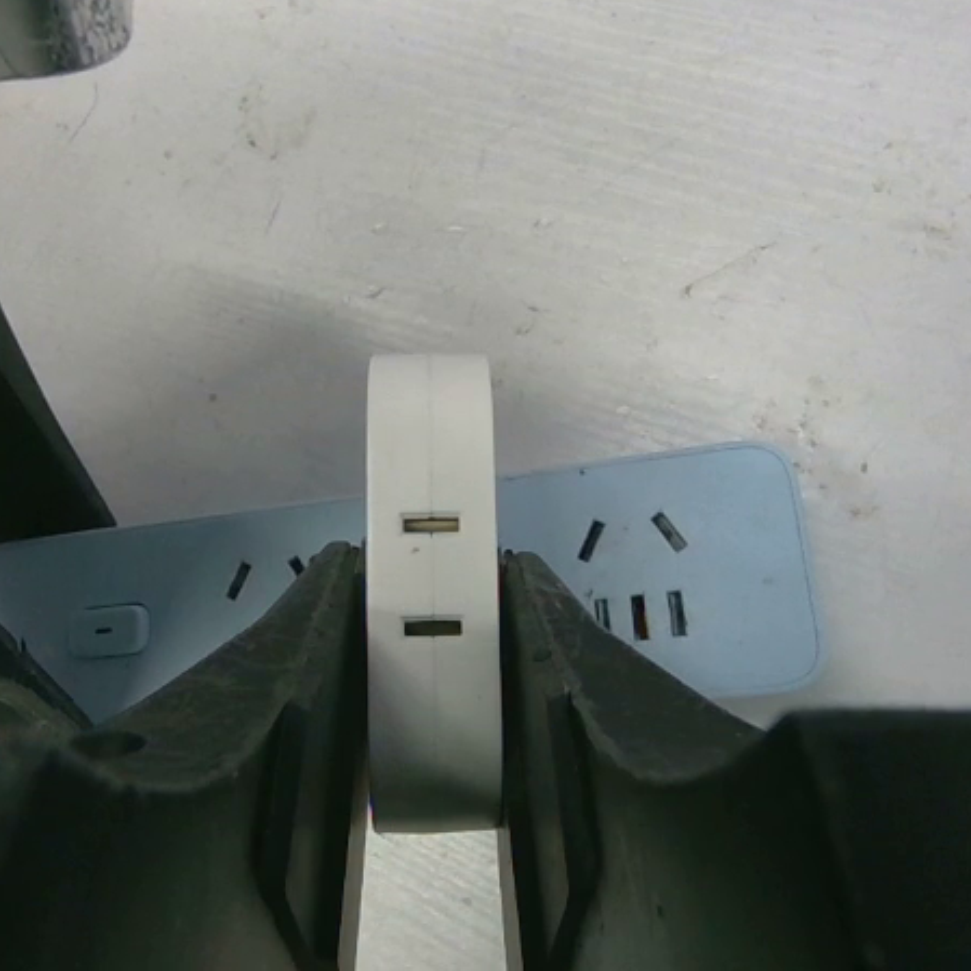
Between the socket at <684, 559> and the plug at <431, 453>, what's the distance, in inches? 3.2
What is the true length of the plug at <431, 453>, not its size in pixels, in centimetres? 6.2
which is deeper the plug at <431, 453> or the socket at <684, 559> socket
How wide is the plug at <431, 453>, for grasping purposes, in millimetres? 17
